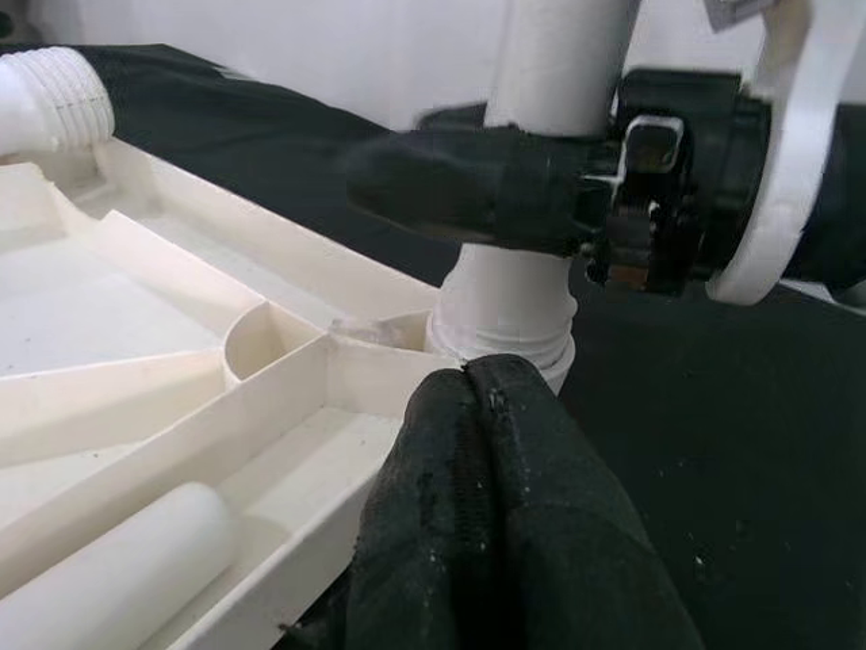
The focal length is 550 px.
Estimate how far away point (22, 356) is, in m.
0.198
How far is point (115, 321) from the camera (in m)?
0.221
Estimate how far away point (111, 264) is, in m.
0.253
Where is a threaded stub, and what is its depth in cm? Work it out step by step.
Position in the image: (54, 95)
Edges: (52, 47), (58, 151)
Size in pixels = √((58 − 52)² + (151 − 47)²) = 104 px
True size ≈ 5.6 cm
Distance from the camera = focal length × true size / size in pixels = 550 × 5.6 / 104 = 29.6 cm
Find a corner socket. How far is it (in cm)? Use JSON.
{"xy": [504, 318], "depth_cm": 17.9}
